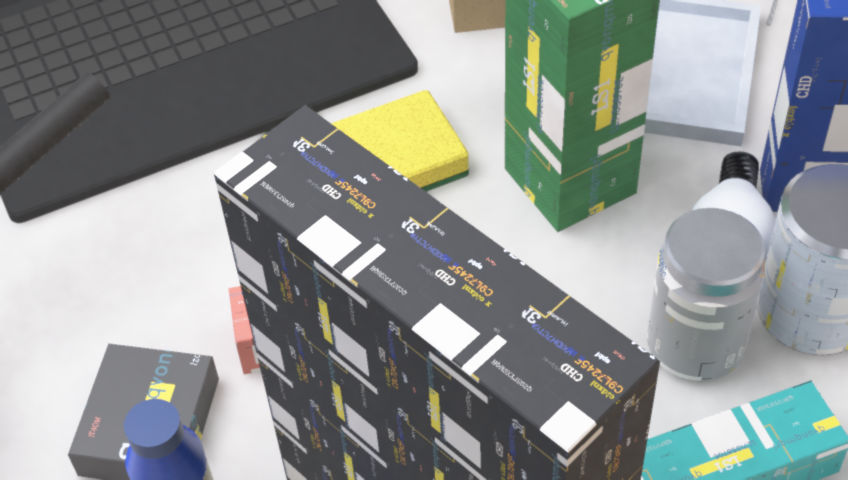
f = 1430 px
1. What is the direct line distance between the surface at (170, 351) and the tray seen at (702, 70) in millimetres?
approx. 454 mm
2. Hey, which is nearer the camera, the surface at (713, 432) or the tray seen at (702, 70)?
the surface at (713, 432)
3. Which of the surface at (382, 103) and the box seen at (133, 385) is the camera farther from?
the surface at (382, 103)
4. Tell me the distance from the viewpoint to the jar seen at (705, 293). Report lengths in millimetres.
approx. 841 mm
